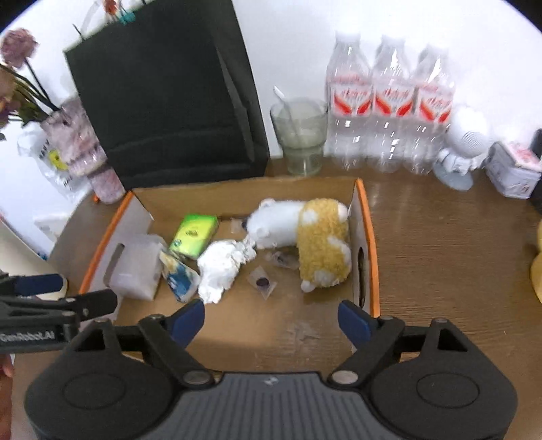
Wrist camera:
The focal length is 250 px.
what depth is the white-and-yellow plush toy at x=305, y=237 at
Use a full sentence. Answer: The white-and-yellow plush toy at x=305, y=237 sits 10.6 in from the camera.
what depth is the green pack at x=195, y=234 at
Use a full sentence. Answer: The green pack at x=195, y=234 sits 13.0 in from the camera.
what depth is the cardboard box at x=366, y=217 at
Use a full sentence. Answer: The cardboard box at x=366, y=217 sits 9.5 in from the camera.
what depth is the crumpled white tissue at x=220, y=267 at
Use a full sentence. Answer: The crumpled white tissue at x=220, y=267 sits 11.2 in from the camera.
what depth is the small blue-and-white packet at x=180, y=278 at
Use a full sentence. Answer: The small blue-and-white packet at x=180, y=278 sits 11.2 in from the camera.
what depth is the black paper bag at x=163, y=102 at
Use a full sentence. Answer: The black paper bag at x=163, y=102 sits 10.5 in from the camera.
